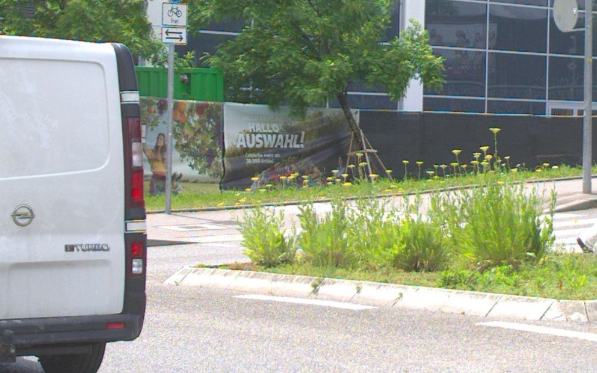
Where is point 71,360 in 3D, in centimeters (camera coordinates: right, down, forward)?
(-116, 89, 1063)

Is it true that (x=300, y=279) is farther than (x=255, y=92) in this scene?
No

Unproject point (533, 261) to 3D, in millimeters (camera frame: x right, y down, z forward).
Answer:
(2074, 655, 18183)

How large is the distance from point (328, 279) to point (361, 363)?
4.73 m

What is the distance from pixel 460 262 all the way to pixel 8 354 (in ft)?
28.5

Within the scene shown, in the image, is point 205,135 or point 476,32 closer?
point 205,135

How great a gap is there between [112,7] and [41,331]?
21836mm

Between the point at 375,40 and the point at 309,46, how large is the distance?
258 centimetres

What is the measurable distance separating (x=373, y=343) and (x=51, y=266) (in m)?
3.98

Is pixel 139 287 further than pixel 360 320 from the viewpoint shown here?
No

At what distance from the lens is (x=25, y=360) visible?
1039 centimetres

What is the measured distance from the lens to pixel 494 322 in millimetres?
15476

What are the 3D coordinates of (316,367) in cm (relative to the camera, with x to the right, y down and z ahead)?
(11, 111, 1278)

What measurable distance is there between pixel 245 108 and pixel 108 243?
25.9 metres

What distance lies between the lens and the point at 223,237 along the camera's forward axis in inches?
963

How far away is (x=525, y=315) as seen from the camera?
1557cm

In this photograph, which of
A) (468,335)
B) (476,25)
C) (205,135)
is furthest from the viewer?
(476,25)

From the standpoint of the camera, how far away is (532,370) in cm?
1259

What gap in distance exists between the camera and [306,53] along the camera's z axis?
120 ft

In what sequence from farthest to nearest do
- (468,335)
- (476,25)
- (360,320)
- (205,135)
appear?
(476,25), (205,135), (360,320), (468,335)

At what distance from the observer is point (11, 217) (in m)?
10.5

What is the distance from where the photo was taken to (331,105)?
3589 centimetres

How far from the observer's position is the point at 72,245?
1063 centimetres
